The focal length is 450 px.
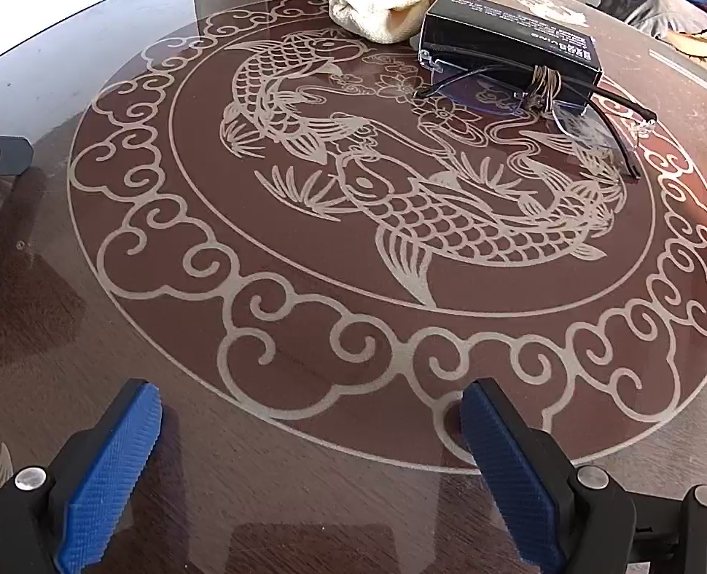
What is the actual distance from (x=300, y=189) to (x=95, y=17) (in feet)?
1.011

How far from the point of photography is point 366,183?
0.179m

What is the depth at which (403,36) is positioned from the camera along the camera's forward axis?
252mm

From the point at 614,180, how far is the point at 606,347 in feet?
0.336

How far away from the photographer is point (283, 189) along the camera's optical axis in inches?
6.86

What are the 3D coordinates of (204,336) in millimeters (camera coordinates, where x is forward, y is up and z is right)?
(135, -16, -46)

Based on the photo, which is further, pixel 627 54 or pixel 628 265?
pixel 627 54

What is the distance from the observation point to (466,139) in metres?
0.203

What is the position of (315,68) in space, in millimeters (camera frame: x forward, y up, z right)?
(234, 124, -19)

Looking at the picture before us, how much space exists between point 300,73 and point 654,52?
1.227 ft

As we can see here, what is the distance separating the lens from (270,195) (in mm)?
172

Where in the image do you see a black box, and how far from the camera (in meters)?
(511, 50), 0.213 meters

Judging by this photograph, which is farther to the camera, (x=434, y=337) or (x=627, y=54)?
(x=627, y=54)

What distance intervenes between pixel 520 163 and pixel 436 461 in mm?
142

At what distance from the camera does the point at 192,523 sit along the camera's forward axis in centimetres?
10.3

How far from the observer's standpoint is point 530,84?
0.216 metres

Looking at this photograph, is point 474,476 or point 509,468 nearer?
point 509,468

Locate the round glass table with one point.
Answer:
(372, 349)

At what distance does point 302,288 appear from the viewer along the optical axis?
5.83 inches
